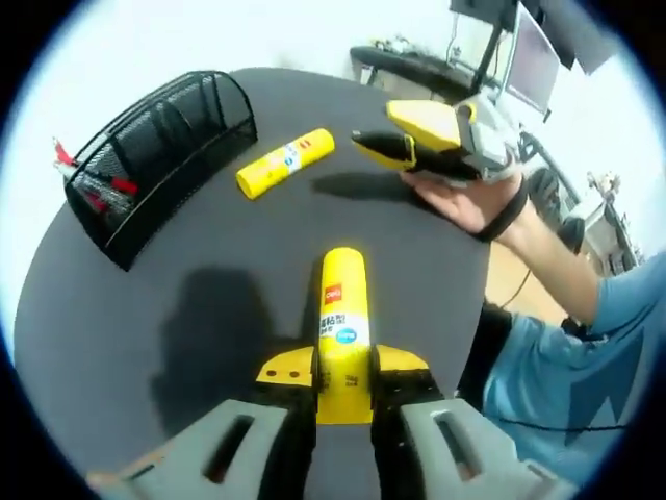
Of the two, the point at x=332, y=414 and the point at x=434, y=370, the one nearest the camera is the point at x=332, y=414.
The distance from the camera to the point at x=483, y=192 comes out to 7.2 inches.
In camera coordinates, the point at x=323, y=144 has a depth of 8.8 inches.
